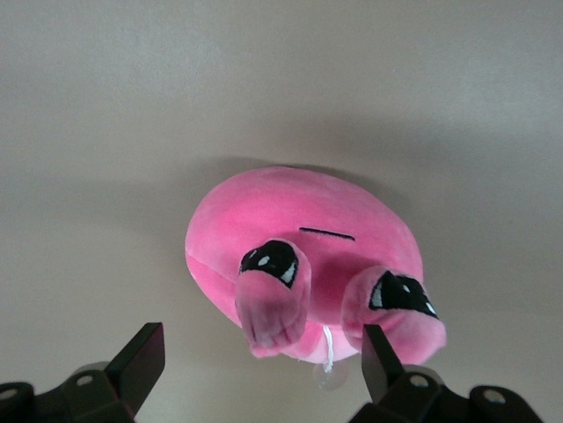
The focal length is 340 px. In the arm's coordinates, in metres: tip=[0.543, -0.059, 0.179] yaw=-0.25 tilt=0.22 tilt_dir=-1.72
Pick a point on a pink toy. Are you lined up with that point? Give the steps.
Pink toy: pixel (303, 259)
Going straight down, the gripper lands at: (262, 344)
Gap right in the image ≈ 0.022 m
Gap up in the image ≈ 0.030 m
Image right, in the arm's axes = (cos(yaw), sin(yaw)) = (cos(-0.25), sin(-0.25)) = (0.969, -0.247)
Image up, in the arm's axes = (-sin(yaw), cos(yaw)) = (0.247, 0.969)
Move = gap right * image right + gap up * image up = 0.022 * (0.969, -0.247) + 0.030 * (0.247, 0.969) = (0.029, 0.024) m
New position = tip + move = (0.543, -0.059) + (0.029, 0.024) = (0.572, -0.035) m
Distance to move = sqrt(0.029^2 + 0.024^2) = 0.038 m
Lined up (within 0.02 m)? 0.038 >= 0.02, so no
